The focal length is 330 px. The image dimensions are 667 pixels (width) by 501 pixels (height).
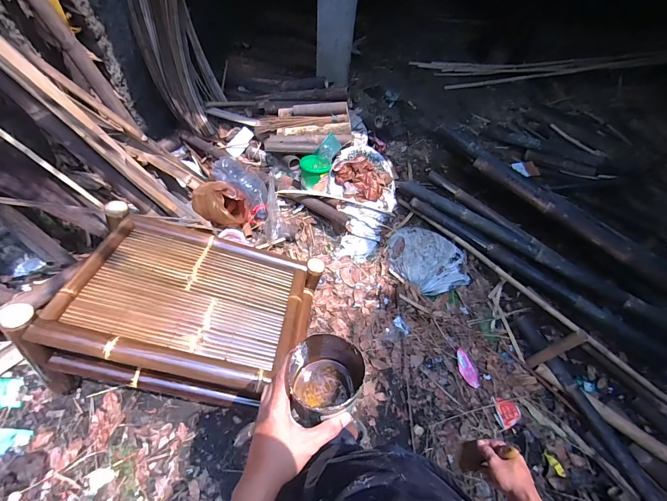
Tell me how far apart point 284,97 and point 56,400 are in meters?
2.038

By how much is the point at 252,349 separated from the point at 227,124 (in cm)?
181.3

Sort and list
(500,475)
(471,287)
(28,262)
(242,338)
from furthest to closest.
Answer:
(471,287) > (28,262) > (242,338) > (500,475)

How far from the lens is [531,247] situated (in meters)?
2.023

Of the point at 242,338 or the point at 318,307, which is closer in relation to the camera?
the point at 242,338

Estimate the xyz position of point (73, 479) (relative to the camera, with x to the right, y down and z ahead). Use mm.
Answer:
(-869, 768, 1099)

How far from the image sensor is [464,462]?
0.713m

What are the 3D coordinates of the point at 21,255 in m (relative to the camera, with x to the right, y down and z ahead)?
(-1.484, 0.025, 1.558)

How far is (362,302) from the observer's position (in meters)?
1.773

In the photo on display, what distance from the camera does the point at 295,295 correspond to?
1.222m

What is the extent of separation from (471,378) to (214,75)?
8.462ft

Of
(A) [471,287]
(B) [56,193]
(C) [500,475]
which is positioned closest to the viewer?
(C) [500,475]

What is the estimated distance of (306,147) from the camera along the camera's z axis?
1.881 metres

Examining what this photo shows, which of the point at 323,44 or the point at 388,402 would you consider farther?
the point at 323,44

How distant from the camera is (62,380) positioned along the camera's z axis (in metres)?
1.156

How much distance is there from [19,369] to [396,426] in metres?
1.544

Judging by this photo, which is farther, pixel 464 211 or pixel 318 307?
pixel 464 211

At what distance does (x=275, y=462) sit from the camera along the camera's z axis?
0.401 meters

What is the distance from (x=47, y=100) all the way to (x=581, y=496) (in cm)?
263.7

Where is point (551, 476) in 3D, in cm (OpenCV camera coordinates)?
(98.1, 101.6, 147.7)

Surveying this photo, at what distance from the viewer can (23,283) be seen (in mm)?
1482

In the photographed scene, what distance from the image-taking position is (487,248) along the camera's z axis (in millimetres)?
2093

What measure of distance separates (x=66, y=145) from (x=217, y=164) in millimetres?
673
